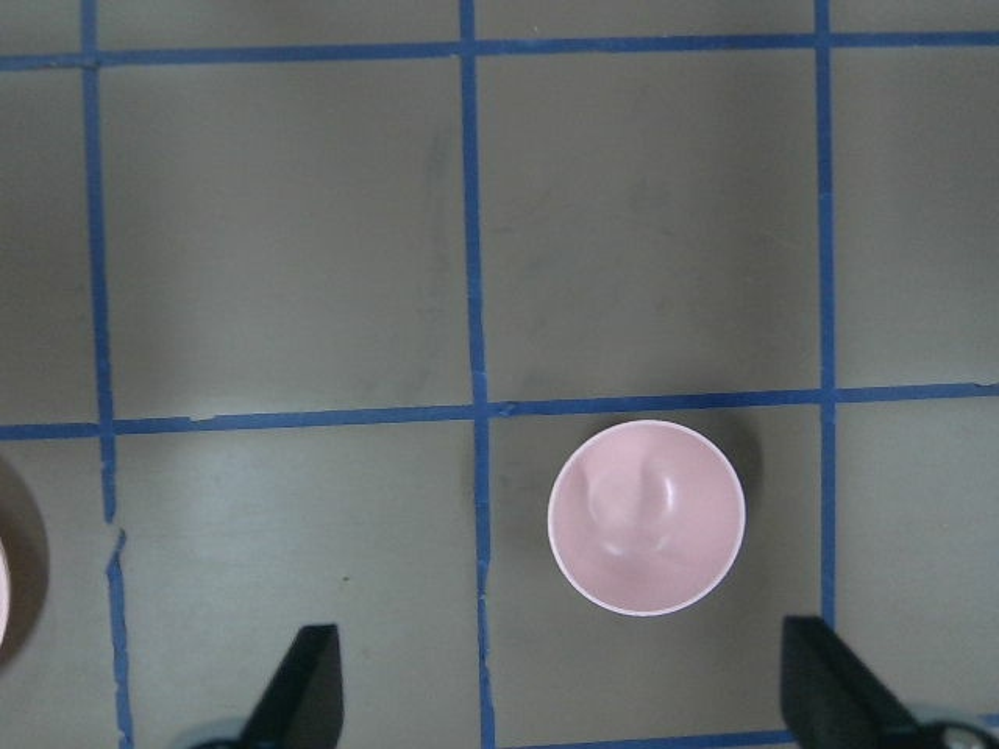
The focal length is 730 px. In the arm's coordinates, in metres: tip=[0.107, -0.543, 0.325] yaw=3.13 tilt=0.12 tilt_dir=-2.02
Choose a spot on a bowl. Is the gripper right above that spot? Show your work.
Bowl: pixel (647, 506)
Going straight down, the gripper lands at: (501, 465)
Error right in the image ≈ 0.098 m
Error up in the image ≈ -0.031 m
Image right, in the arm's axes = (cos(yaw), sin(yaw)) = (cos(3.13), sin(3.13)) = (-1.000, 0.012)
Image up, in the arm's axes = (-sin(yaw), cos(yaw)) = (-0.012, -1.000)
Move = error right × image right + error up × image up = 0.098 × (-1.000, 0.012) + (-0.031) × (-0.012, -1.000) = (-0.098, 0.032) m
New position = tip + move = (0.107, -0.543) + (-0.098, 0.032) = (0.009, -0.511) m
Distance to move = √((-0.098)² + 0.032²) = 0.103 m
Lined up (within 0.02 m)? 0.103 ≥ 0.02, so no
